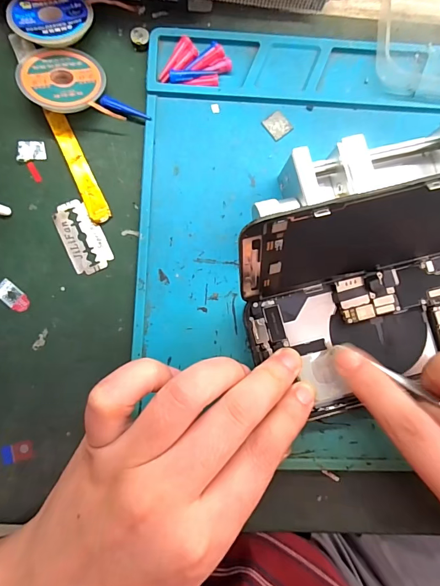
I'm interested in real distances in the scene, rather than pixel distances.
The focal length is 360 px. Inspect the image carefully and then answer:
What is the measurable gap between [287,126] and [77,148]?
0.404 ft

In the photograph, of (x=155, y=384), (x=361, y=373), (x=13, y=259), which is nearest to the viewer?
(x=155, y=384)

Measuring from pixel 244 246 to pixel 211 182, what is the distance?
75 mm

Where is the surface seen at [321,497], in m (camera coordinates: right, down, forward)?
(0.054, 0.110, 0.200)

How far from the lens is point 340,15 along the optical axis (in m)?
0.22

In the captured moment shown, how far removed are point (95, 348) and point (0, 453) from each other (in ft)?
0.23

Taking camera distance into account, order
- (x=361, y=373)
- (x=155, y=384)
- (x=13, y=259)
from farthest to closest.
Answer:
(x=13, y=259), (x=361, y=373), (x=155, y=384)

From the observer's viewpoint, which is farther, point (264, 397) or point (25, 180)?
point (25, 180)

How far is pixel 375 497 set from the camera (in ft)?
0.66

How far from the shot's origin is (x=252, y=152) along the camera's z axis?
0.686 ft

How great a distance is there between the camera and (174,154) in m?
0.20

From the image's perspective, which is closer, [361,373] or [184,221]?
[361,373]

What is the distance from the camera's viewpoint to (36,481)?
0.19 m

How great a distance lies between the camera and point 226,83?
0.683ft

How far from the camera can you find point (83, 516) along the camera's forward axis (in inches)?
5.93

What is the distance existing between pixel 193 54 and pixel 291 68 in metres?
0.06

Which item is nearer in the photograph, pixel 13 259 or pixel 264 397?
pixel 264 397

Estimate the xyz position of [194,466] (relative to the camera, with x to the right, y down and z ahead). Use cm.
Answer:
(-1.0, 6.7, 14.2)

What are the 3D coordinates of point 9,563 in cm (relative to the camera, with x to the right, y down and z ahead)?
(-9.3, 11.9, 16.2)

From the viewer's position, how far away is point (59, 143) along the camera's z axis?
0.20 m

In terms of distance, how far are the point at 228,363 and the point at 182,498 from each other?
0.06 meters

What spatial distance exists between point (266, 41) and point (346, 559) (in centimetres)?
50.4

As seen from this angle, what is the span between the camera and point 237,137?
0.21 meters
